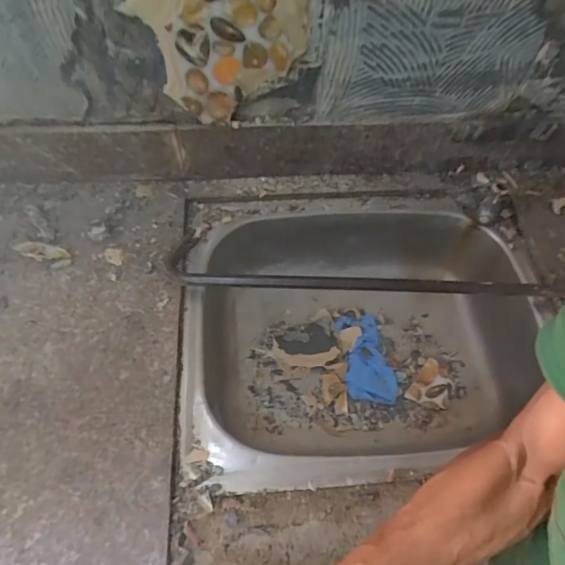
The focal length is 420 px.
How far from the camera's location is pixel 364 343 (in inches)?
30.87

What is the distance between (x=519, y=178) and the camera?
2.527 feet

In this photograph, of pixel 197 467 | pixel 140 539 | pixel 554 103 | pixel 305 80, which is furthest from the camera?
pixel 554 103

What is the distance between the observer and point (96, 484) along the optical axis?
1.594 feet

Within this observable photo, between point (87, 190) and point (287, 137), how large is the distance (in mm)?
358

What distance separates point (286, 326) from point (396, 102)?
1.400ft

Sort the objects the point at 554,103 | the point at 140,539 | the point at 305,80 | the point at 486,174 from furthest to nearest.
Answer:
the point at 486,174 > the point at 554,103 > the point at 305,80 > the point at 140,539

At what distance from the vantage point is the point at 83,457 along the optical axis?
1.638ft

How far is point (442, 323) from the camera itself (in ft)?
2.612

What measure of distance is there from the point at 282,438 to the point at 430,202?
1.599ft

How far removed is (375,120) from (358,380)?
437 mm

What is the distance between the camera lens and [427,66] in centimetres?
58.8

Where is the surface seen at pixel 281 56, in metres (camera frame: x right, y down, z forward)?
(-0.001, -0.294, 0.549)

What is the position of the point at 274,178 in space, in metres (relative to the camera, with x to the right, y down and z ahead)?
(-0.014, -0.180, 0.735)

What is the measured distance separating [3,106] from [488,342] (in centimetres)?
85.6

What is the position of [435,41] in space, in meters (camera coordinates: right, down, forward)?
(0.202, -0.318, 0.558)

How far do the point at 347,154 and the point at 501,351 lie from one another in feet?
1.452

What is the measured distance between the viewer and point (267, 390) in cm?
73.0

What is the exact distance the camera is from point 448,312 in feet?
2.627

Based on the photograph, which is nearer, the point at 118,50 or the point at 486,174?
the point at 118,50

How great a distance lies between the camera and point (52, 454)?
499 mm
